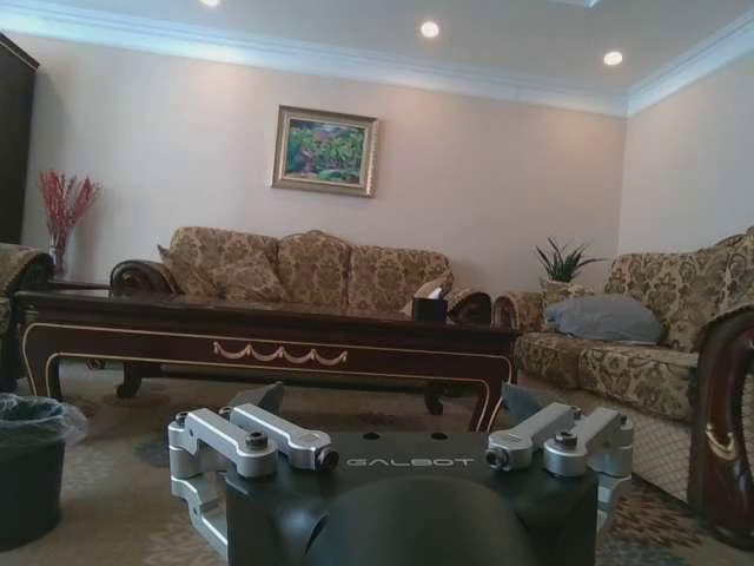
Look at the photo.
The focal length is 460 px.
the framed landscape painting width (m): 0.8
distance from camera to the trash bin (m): 1.0
